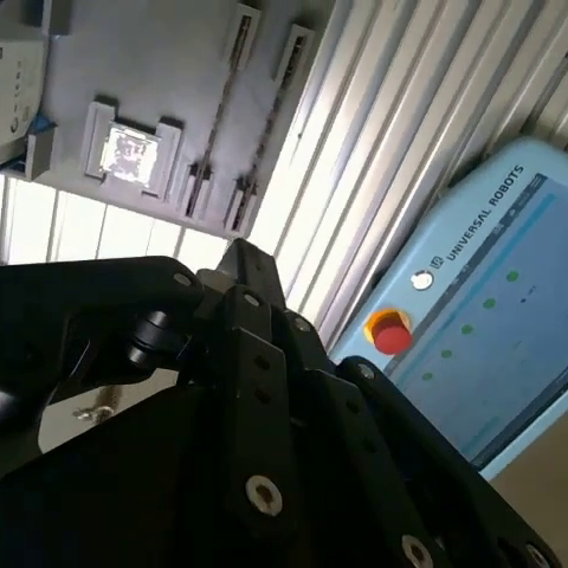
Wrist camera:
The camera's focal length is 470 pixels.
> Would a 7 cm slot accommodate the square silver processor at column 130, row 150 widthwise? Return a boolean.
True
> Say the depth of the square silver processor at column 130, row 150. Answer in cm.
33.2 cm.
